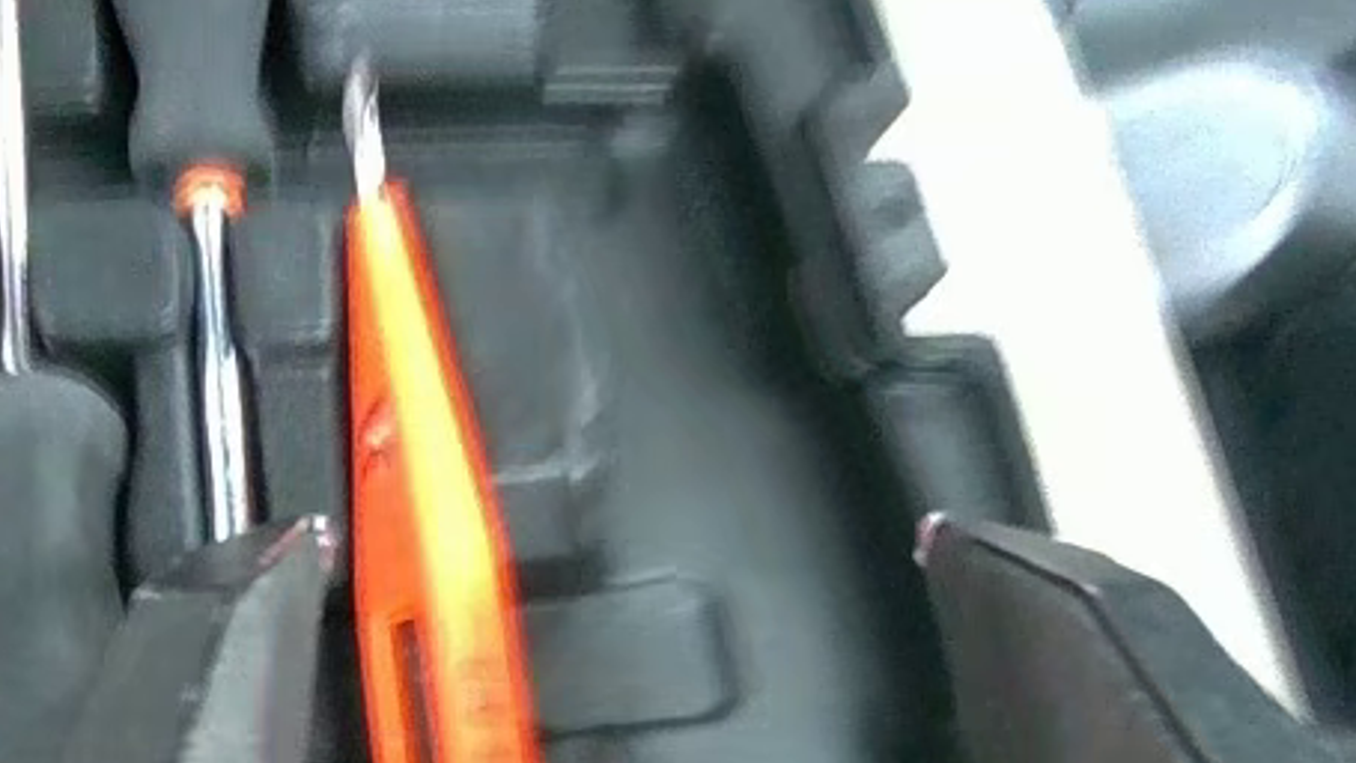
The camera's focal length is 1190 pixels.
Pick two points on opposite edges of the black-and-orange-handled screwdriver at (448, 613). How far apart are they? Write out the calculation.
Physical span: about 1.7 cm
Edges: (359, 627), (515, 603)
Span in pixels = sqrt((515 - 359)^2 + (627 - 603)^2) = 158 px
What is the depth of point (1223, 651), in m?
0.07
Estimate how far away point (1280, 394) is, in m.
0.38
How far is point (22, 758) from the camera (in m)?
0.07
